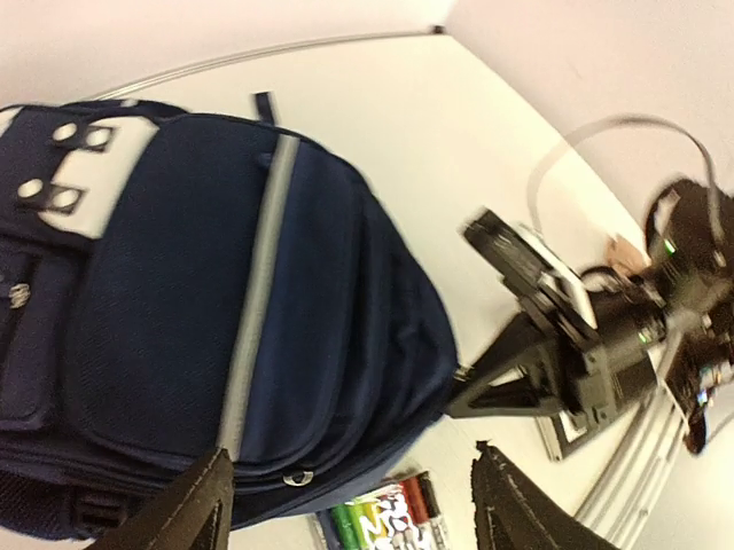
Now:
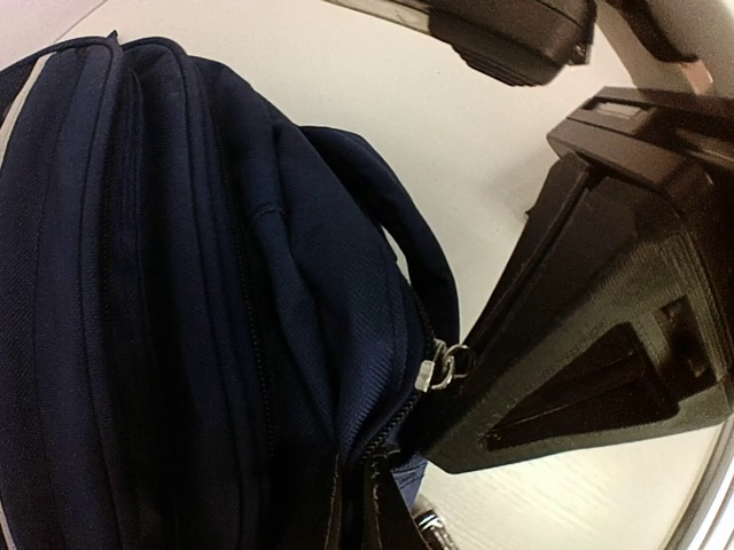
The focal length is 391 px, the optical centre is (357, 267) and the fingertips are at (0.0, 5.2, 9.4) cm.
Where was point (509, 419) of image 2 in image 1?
[481, 398]
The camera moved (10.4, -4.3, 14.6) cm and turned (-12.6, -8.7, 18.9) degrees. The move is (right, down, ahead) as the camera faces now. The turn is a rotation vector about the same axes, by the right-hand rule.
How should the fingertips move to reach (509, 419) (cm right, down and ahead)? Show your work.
In image 1: (481, 398)
Lens distortion: significant, but it mostly cancels in the depth
With the camera's turn undone = (481, 398) rotated by (12.6, 8.7, -18.9) degrees = (567, 257)
Shift in y = 257 - 419 = -162 px
Pixels from centre = 257 - 267 = -10 px
Depth = (focal length * move down - pixels from centre * move ahead) / shift = (391 * (-4.3) - (-10) * 14.6) / (-162) = (-1681.3 - (-146)) / (-162) = -1535.3 / (-162) = 9.5 cm
Right of the camera ~ 4.1 cm
Down from the camera ~ 4.1 cm
Offset = (right, down, depth) - fingertips = (4.1, 4.1, 9.5) - (0.0, 5.2, 9.4) = (4.1, -1.1, 0.1) cm
Between the fingers? maybe
